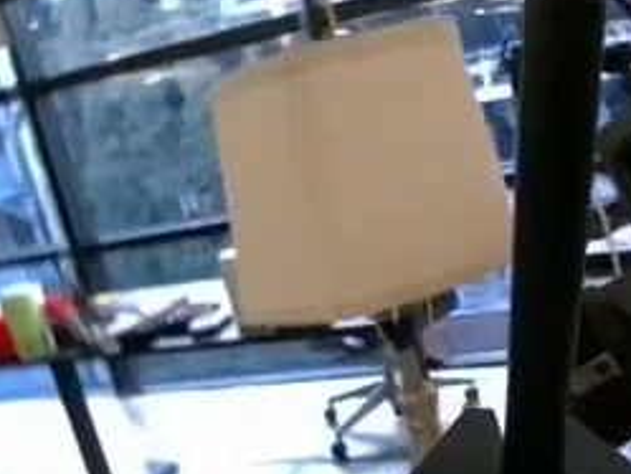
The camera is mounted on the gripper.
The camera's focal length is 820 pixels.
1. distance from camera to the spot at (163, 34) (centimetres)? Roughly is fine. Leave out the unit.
409
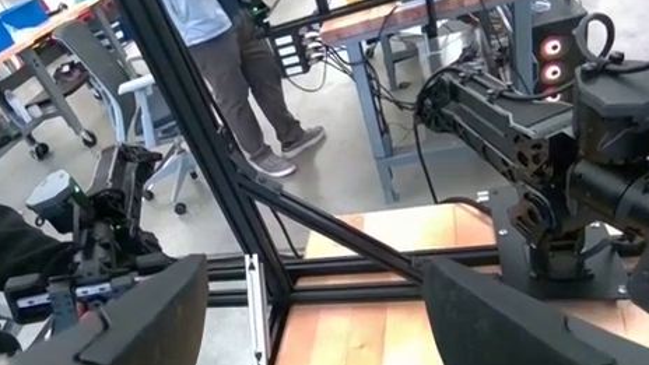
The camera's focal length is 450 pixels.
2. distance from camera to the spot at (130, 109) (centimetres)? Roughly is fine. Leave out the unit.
231
